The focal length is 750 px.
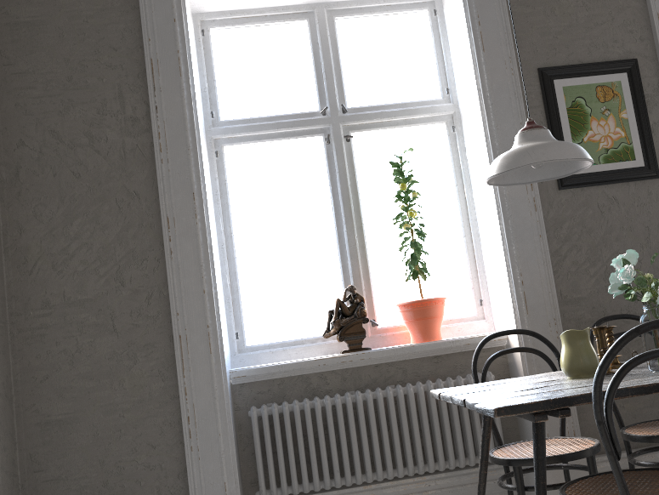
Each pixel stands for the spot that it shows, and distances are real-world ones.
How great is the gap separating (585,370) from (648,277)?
1.29 ft

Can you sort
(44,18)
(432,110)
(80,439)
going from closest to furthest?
(80,439) < (44,18) < (432,110)

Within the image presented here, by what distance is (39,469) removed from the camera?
130 inches

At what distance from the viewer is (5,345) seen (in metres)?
3.31

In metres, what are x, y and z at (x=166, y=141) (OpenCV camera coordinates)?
(-0.75, -0.49, 3.48)

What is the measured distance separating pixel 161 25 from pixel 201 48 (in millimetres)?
422

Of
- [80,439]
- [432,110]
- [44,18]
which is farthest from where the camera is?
[432,110]

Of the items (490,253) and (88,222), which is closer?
(88,222)

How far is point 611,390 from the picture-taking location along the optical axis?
6.34ft

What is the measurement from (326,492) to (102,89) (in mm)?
2132

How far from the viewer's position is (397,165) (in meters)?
3.82

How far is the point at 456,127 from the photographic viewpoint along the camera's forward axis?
399 centimetres

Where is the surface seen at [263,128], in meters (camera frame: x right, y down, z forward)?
(-0.34, -0.62, 3.92)

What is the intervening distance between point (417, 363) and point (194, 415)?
1085mm

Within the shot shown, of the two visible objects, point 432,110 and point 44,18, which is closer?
point 44,18

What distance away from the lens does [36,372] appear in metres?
3.34

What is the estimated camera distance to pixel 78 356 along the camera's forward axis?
3.36m

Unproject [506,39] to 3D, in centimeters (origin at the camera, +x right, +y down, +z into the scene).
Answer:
(87, -102, 364)

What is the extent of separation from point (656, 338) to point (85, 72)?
2697 millimetres

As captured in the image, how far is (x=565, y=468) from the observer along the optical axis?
3108 mm

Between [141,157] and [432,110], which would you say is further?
[432,110]

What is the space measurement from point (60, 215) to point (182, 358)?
33.4 inches

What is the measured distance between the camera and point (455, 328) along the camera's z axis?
12.6 ft
